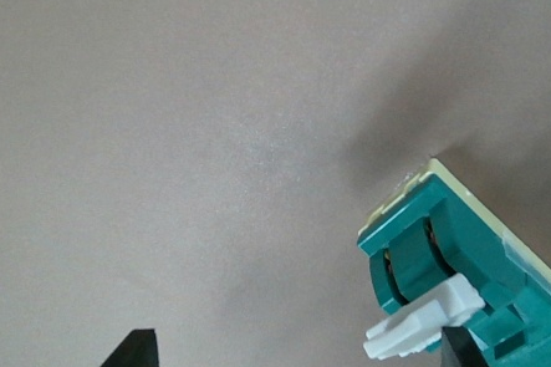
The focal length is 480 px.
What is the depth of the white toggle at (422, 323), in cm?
15.7
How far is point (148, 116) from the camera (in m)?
0.231
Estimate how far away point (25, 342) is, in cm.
32.3
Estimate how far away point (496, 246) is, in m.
0.179
